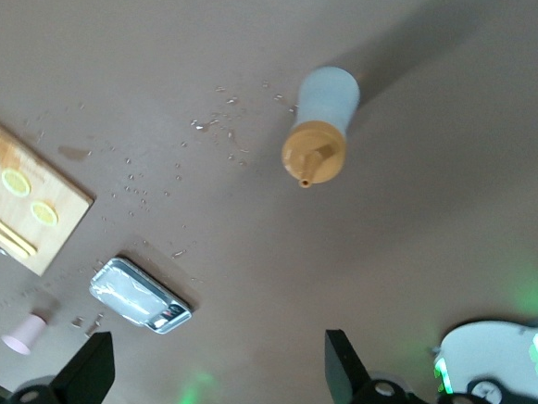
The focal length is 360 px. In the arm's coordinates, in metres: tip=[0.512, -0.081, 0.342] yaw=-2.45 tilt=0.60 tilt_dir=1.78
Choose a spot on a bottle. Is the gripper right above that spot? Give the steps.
Bottle: at (314, 149)
Going straight down, the gripper lands at: (295, 148)
Gap right in the image ~ 0.016 m
Gap up in the image ~ 0.002 m
Image right, in the arm's axes = (cos(yaw), sin(yaw)) = (cos(-2.45), sin(-2.45)) = (-0.770, -0.638)
Image up, in the arm's axes = (-sin(yaw), cos(yaw)) = (0.638, -0.770)
Move = gap right * image right + gap up * image up = 0.016 * (-0.770, -0.638) + 0.002 * (0.638, -0.770) = (-0.011, -0.012) m
New position = tip + move = (0.512, -0.081) + (-0.011, -0.012) = (0.501, -0.093) m
Distance to move = sqrt((-0.011)**2 + (-0.012)**2) = 0.016 m
Lined up (within 0.02 m)? 0.016 < 0.02, so yes
